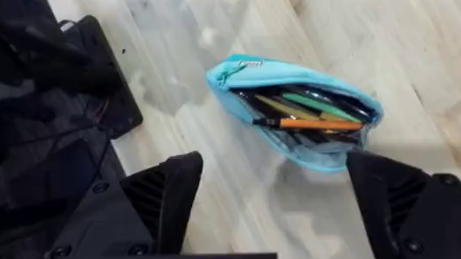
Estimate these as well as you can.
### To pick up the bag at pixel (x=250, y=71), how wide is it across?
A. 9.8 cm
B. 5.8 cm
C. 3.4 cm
A

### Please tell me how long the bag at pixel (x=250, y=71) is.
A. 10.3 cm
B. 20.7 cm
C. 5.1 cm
B

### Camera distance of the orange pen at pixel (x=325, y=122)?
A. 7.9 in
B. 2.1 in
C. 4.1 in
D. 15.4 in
D

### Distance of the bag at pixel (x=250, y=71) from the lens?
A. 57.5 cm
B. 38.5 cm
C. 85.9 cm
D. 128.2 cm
B

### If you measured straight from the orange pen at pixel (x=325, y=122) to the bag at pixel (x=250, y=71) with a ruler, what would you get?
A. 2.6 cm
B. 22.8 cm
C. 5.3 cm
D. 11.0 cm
D

